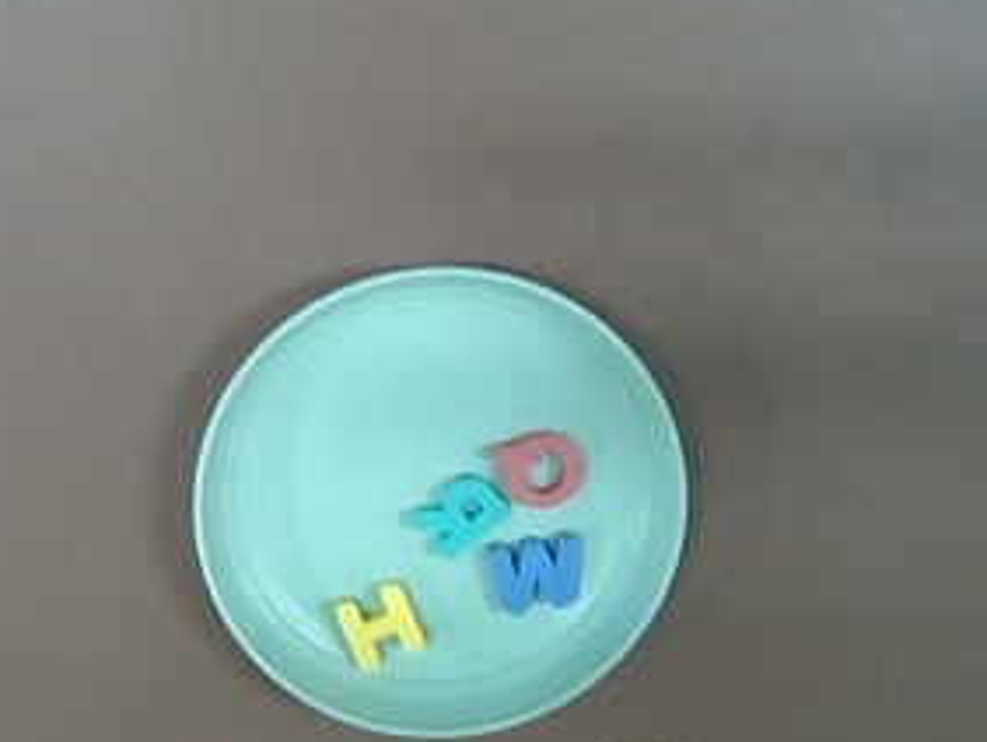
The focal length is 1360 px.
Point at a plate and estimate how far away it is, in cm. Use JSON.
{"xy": [463, 617], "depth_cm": 57.7}
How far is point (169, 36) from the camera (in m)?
0.535
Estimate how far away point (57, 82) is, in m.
0.537
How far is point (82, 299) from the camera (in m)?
0.554
